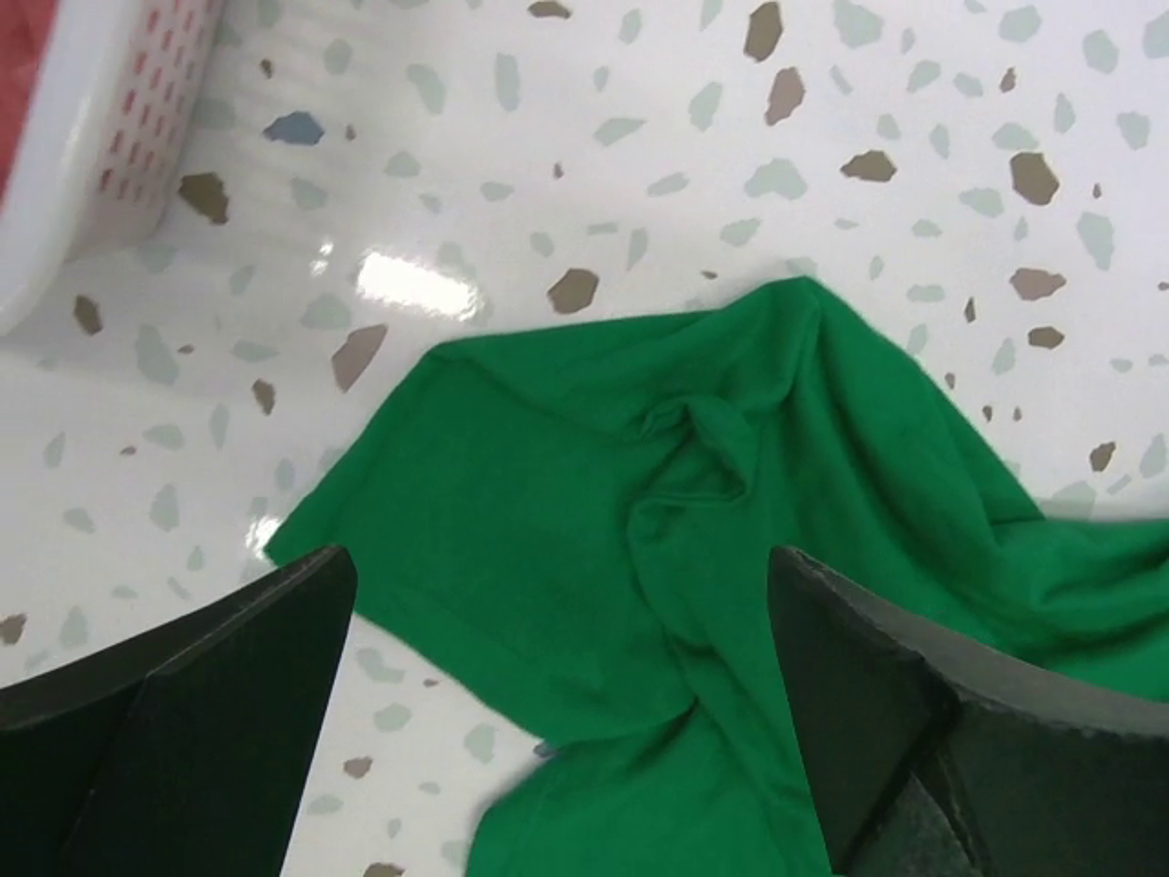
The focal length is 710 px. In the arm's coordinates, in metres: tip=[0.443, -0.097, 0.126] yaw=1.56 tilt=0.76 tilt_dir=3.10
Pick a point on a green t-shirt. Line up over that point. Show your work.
Green t-shirt: at (567, 501)
Spot straight below the gripper: (558, 486)
Offset right in the picture ≈ 0.003 m
Offset up in the picture ≈ -0.006 m
Picture right, in the arm's axes = (cos(yaw), sin(yaw)) = (cos(1.56), sin(1.56)) = (0.011, 1.000)
Picture up, in the arm's axes = (-sin(yaw), cos(yaw)) = (-1.000, 0.011)
Move = offset right * picture right + offset up * picture up = 0.003 * (0.011, 1.000) + (-0.006) * (-1.000, 0.011) = (0.006, 0.003) m
Goal = tip + move = (0.443, -0.097) + (0.006, 0.003) = (0.449, -0.094) m
Length of the move = sqrt(0.006^2 + 0.003^2) = 0.007 m
Lined up before the move (within 0.02 m)? 0.007 < 0.02, so yes
